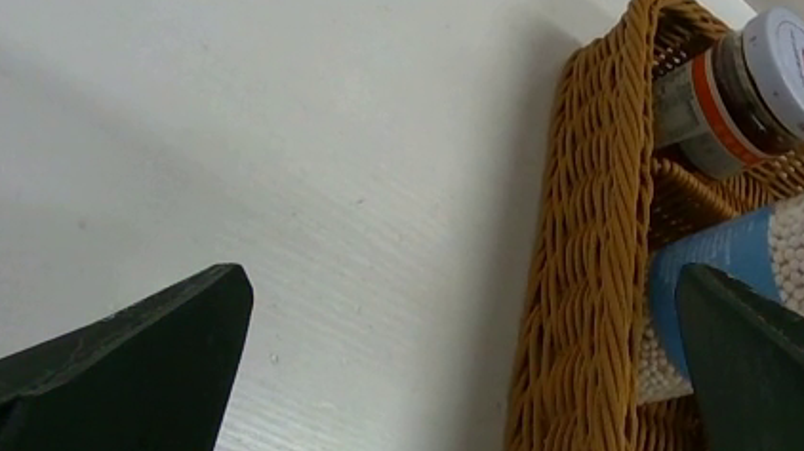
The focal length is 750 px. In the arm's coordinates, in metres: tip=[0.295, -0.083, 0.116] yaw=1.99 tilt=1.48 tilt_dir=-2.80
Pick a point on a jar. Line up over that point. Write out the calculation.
Jar: pixel (749, 101)
Going straight down, the gripper lands at: (240, 404)
Error right in the picture ~ 0.162 m
Error up in the picture ~ 0.140 m
Picture right, in the arm's axes = (cos(yaw), sin(yaw)) = (cos(1.99), sin(1.99)) = (-0.407, 0.913)
Picture up, in the arm's axes = (-sin(yaw), cos(yaw)) = (-0.913, -0.407)
Move = error right * picture right + error up * picture up = 0.162 * (-0.407, 0.913) + 0.140 * (-0.913, -0.407) = (-0.194, 0.091) m
Target = tip + move = (0.295, -0.083) + (-0.194, 0.091) = (0.101, 0.008) m
Distance to move = sqrt((-0.194)**2 + 0.091**2) = 0.214 m
Lined up already (within 0.02 m)? 0.214 >= 0.02, so no
